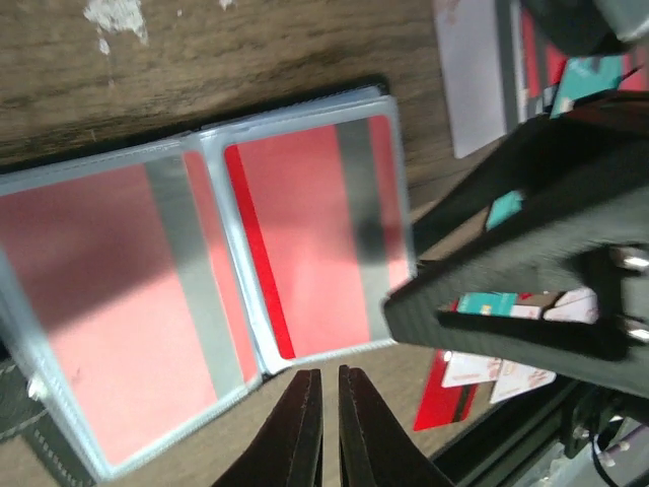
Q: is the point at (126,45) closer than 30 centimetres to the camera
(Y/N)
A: Y.
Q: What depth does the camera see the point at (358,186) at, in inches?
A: Maybe 5.3 inches.
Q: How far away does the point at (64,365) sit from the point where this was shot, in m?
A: It's 0.106 metres away.
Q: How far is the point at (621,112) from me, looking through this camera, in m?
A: Looks like 0.115 metres.
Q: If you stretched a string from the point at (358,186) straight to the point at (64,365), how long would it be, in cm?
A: I'd say 10.1 centimetres.
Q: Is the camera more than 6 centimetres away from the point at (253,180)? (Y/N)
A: Y.
